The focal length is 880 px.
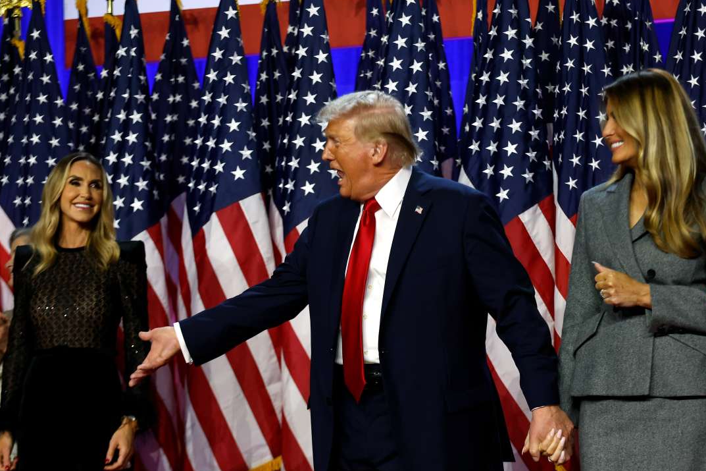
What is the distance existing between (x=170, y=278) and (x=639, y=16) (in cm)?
272

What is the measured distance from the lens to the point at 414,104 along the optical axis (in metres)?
4.28

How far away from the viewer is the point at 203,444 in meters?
4.35

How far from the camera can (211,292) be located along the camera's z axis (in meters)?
4.38

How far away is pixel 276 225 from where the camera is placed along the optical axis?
4.59 metres

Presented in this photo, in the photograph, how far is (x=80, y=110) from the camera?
480 centimetres

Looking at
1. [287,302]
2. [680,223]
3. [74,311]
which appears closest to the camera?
[680,223]

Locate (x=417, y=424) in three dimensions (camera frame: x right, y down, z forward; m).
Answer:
(0.18, 0.52, 2.41)

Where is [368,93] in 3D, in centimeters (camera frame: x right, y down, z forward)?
(5, -46, 286)

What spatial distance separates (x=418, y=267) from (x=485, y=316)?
1.01ft

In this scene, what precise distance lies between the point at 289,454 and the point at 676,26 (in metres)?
2.77

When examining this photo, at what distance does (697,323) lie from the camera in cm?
232

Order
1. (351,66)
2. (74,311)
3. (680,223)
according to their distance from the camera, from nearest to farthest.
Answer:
(680,223) < (74,311) < (351,66)

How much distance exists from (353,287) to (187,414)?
214 centimetres

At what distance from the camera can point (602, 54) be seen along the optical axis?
4257 millimetres

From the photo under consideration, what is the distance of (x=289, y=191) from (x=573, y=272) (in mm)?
2023

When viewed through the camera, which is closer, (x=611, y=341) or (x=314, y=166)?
(x=611, y=341)

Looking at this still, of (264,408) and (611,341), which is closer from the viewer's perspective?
(611,341)

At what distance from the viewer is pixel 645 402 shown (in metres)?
2.37

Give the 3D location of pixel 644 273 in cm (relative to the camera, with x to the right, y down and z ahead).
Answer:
(81, 11, 244)

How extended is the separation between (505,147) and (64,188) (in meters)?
2.02

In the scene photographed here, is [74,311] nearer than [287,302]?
No

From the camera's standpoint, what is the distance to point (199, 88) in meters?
4.82
